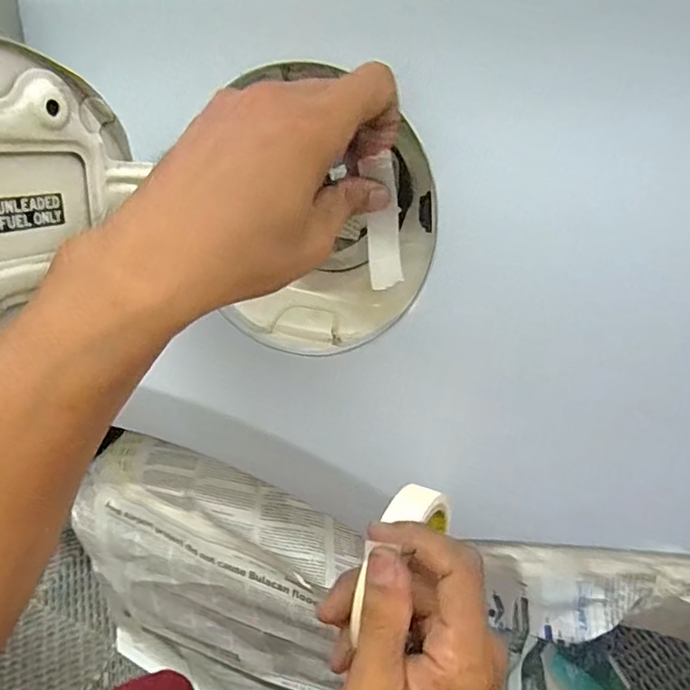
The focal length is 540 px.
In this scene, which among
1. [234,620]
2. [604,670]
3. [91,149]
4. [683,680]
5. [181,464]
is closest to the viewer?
[91,149]

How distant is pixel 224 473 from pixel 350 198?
332 mm

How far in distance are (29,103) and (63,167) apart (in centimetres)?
3.6

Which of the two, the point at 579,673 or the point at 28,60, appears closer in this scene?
the point at 28,60

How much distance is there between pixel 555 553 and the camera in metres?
0.357

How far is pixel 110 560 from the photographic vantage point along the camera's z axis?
2.130 feet

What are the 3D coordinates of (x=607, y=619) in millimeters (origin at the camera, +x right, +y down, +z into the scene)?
(178, 186, 364)

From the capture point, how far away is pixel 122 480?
0.591 metres

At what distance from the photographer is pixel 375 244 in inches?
12.42

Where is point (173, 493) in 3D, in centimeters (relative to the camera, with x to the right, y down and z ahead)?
(-17.6, 15.2, 55.0)

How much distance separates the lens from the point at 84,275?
215mm

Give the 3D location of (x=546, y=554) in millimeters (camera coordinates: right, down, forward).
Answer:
(134, 140, 358)

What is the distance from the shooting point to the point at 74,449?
0.746 ft

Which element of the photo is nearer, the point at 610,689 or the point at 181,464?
the point at 181,464

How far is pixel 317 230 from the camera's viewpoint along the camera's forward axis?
258mm

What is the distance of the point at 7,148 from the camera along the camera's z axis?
0.854 feet

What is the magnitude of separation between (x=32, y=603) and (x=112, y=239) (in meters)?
1.063

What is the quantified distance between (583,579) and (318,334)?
0.791 feet

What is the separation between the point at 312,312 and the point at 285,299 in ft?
0.077

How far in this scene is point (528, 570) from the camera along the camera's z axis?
0.361 meters

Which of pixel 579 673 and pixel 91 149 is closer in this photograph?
pixel 91 149

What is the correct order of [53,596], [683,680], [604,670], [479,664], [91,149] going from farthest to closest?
[53,596], [683,680], [604,670], [91,149], [479,664]

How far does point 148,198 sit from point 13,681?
41.40 inches
